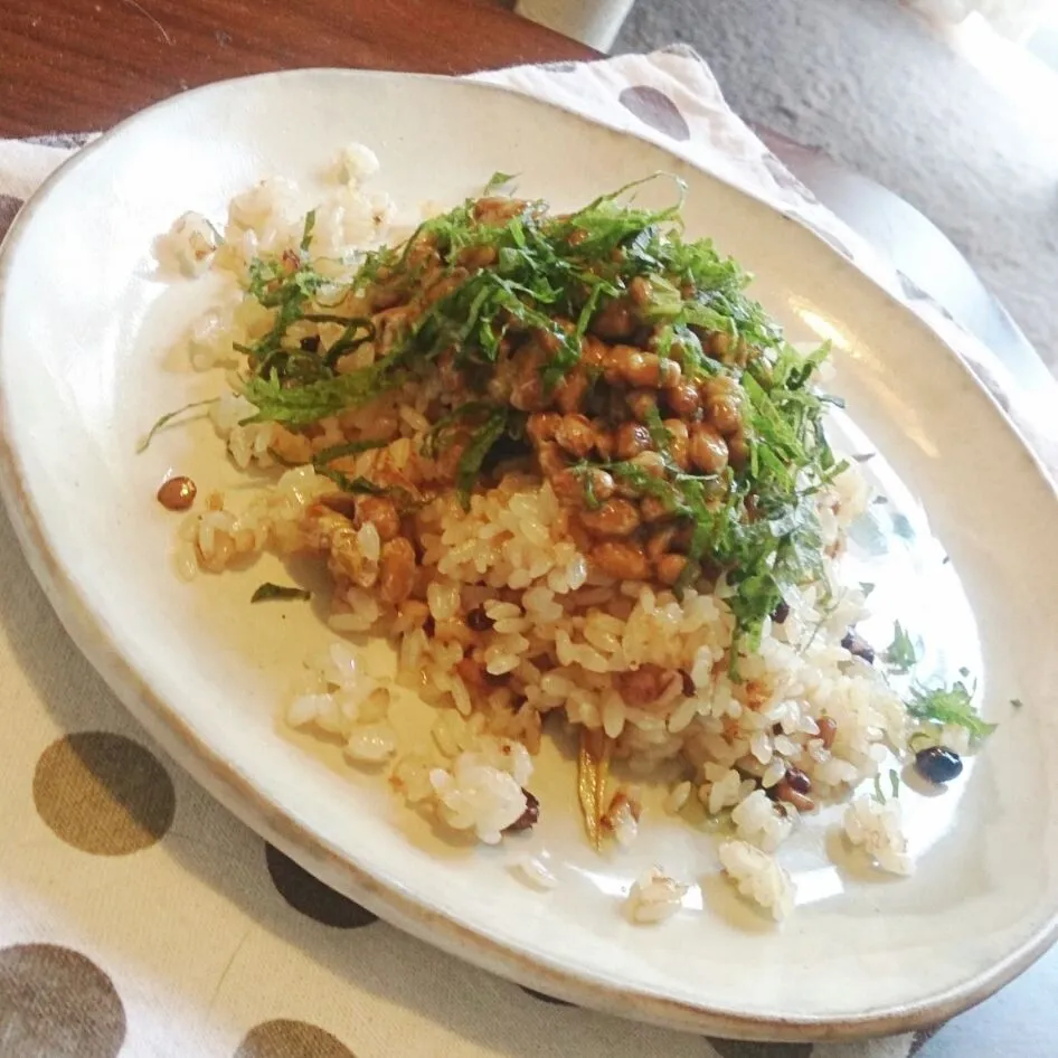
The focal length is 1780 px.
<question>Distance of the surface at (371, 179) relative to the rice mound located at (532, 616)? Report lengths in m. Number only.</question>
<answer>0.121</answer>
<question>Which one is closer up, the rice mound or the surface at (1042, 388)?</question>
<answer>rice mound</answer>
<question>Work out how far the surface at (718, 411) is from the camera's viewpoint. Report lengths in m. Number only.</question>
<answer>0.335</answer>
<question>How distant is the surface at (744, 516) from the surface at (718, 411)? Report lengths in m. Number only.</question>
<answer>0.020</answer>
